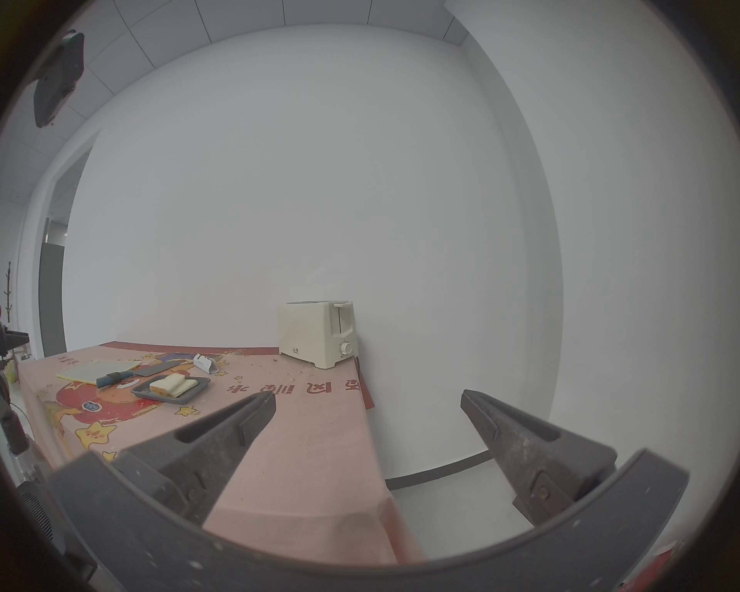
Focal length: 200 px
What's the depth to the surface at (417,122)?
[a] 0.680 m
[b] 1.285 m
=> a
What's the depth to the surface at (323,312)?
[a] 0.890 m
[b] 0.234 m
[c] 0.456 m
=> c
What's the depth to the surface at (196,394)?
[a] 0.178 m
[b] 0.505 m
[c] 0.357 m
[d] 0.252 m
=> d
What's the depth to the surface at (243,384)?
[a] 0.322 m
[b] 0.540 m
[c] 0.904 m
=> a
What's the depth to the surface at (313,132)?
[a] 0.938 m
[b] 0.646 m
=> b
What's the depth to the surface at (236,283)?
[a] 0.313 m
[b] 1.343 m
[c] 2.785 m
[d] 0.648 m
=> d
